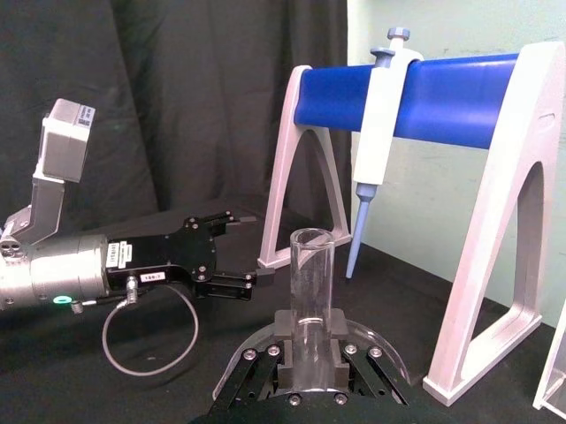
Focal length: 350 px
Could you work out the distance between the test tube at (309, 275) and point (511, 404)?
Just about 28.6 centimetres.
Say the depth of the test tube at (309, 275).
Estimated at 13.2 centimetres.
How distant is point (74, 336) from point (380, 331)?
About 34.8 centimetres, straight-line.
Compute the depth of point (525, 344) in camera coordinates.
Close to 35.6 centimetres.
How much larger is the depth of point (100, 212) than that of point (141, 405)?
Roughly 37.4 centimetres.
Of the two, point (74, 336) and point (511, 404), which is closest to the camera?
Point (511, 404) sits closer.
Find the depth of point (536, 162).
26.5 centimetres or so.
